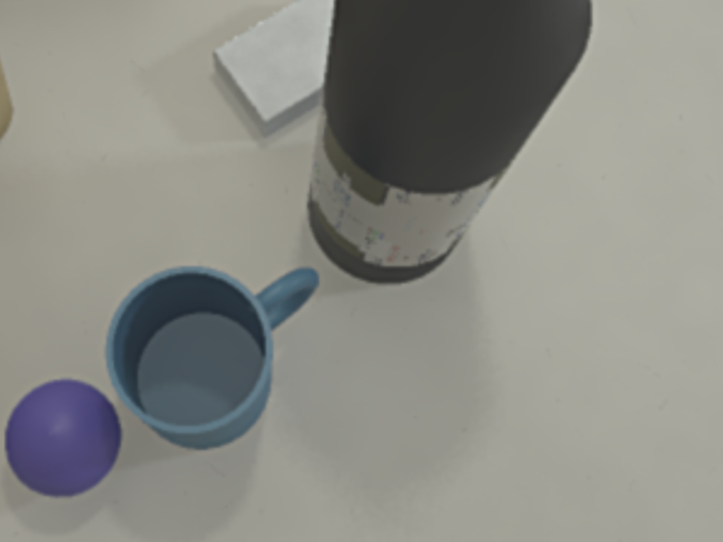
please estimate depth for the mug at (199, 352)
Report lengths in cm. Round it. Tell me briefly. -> Close to 52 centimetres.
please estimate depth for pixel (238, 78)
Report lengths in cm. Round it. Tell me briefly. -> Close to 54 centimetres.
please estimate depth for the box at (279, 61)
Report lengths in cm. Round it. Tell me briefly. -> Close to 55 centimetres.
